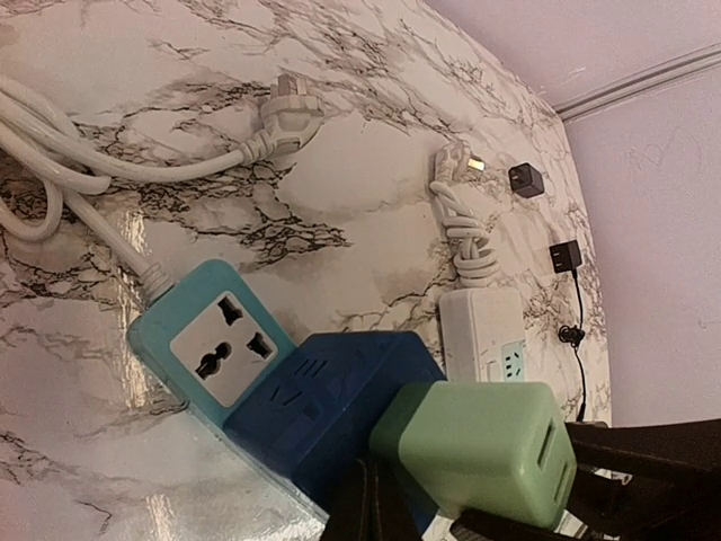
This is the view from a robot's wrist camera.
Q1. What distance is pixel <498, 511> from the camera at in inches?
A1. 3.0 inches.

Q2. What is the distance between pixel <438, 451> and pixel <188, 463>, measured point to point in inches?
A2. 4.9 inches.

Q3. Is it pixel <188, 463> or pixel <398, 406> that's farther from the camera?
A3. Pixel <188, 463>.

